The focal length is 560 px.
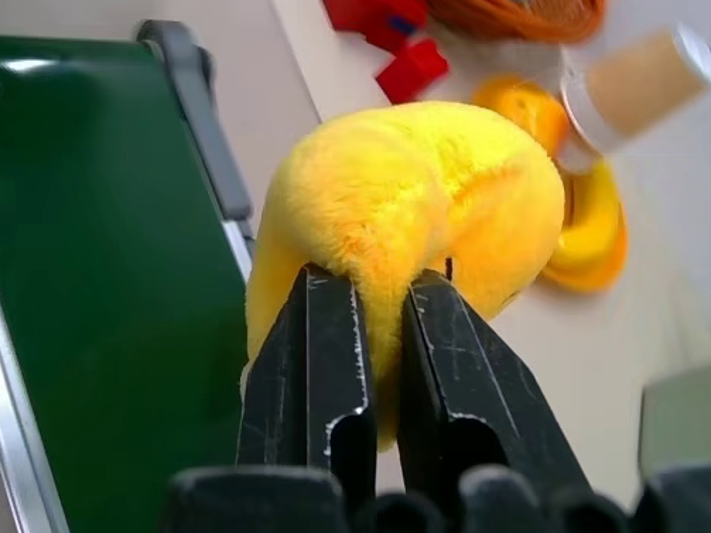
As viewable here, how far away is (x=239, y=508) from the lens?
48mm

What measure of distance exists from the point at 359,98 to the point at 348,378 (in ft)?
1.150

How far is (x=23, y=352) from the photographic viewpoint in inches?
6.06

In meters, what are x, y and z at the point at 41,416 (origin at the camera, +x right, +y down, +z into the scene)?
(-0.087, 0.042, 0.152)

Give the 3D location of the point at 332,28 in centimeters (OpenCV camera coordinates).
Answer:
(-1.6, -17.2, 39.8)

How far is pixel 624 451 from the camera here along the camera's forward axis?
1.429ft

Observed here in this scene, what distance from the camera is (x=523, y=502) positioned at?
0.051 meters

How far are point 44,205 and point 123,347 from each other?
0.052 m

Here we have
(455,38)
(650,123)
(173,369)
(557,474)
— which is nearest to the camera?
(557,474)

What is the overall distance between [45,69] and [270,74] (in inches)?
6.78

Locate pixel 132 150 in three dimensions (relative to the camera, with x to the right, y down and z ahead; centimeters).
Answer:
(-8.2, -4.2, 19.9)

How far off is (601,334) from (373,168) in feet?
1.453

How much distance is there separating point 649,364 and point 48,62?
0.511 m

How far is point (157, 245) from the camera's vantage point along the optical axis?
7.51 inches

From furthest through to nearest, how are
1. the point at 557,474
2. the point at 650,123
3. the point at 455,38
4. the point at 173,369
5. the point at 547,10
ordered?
the point at 547,10
the point at 455,38
the point at 650,123
the point at 173,369
the point at 557,474

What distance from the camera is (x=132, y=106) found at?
0.205 m

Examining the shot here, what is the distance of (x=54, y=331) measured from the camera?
16.1cm

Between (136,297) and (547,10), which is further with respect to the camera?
(547,10)

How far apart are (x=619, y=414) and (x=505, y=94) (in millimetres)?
263

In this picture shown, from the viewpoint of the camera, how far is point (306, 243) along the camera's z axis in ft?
0.282

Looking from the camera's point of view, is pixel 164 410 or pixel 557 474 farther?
pixel 164 410

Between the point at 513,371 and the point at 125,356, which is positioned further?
the point at 125,356

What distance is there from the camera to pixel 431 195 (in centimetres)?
9.2
